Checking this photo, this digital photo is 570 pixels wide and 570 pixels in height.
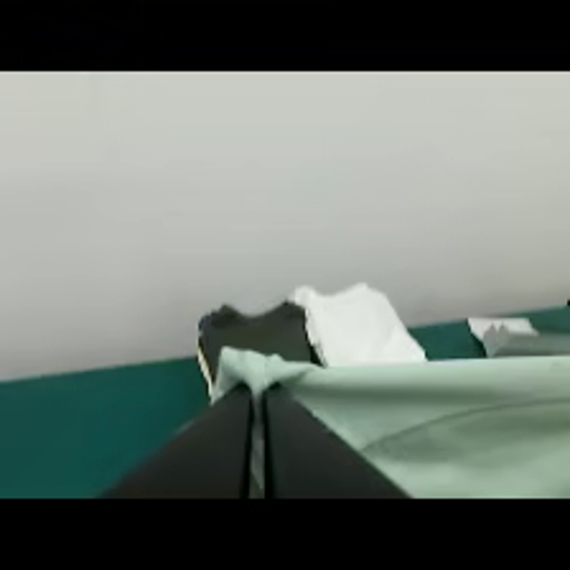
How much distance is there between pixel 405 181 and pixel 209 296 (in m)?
0.412

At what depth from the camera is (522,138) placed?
1.134m

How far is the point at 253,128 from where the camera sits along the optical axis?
0.967 m

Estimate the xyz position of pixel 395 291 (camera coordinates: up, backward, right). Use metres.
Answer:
(0.007, -1.251, 0.266)

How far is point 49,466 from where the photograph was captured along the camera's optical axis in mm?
847

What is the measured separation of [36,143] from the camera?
2.913 feet

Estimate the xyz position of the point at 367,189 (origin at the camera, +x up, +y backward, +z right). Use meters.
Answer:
(0.189, -1.093, 0.182)

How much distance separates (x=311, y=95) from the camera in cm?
96.5

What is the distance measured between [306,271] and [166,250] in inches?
10.70

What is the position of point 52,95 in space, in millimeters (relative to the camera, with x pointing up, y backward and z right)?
(281, -860, -301)

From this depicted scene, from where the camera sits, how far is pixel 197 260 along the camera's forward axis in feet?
3.511

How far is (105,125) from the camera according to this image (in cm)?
90.0

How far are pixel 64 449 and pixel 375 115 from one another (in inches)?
28.21

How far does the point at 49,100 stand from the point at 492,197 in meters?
0.819

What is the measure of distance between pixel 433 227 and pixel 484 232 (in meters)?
0.126

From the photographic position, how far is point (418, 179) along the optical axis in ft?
3.657

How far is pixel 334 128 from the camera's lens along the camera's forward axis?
1.008 metres

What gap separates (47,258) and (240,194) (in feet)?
1.087
